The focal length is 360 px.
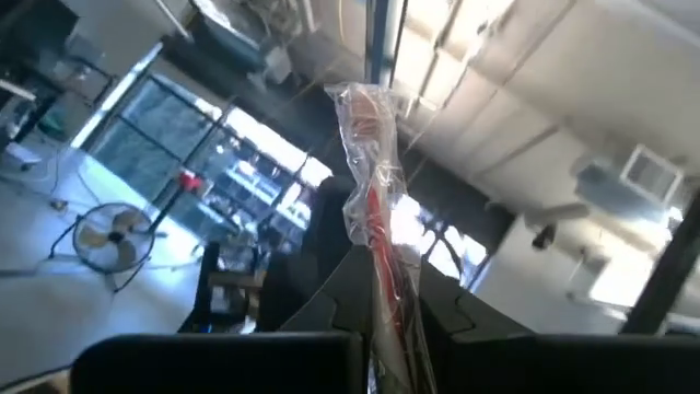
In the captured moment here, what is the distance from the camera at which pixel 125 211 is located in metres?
2.935

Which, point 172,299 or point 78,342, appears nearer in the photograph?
point 78,342

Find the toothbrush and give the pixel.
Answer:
[370,142]

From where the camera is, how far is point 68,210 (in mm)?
3437

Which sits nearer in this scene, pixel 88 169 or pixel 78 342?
pixel 78 342

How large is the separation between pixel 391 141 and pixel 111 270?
3.376m

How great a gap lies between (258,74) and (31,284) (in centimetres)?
343.6

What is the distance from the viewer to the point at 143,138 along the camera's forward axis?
4.501 m

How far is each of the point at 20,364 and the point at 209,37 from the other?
4322 mm

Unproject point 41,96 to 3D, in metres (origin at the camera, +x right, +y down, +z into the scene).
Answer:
(-3.007, -1.000, 3.383)

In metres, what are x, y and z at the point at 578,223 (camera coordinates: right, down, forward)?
(2.372, 0.246, 3.691)

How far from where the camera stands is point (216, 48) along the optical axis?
4.757m

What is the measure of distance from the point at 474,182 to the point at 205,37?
4072mm

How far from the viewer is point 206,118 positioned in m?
4.596

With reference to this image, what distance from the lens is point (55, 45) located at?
11.037 ft

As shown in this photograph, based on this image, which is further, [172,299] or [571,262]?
[571,262]

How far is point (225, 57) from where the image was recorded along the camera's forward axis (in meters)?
4.748

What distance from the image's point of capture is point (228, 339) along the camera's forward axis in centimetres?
3.4
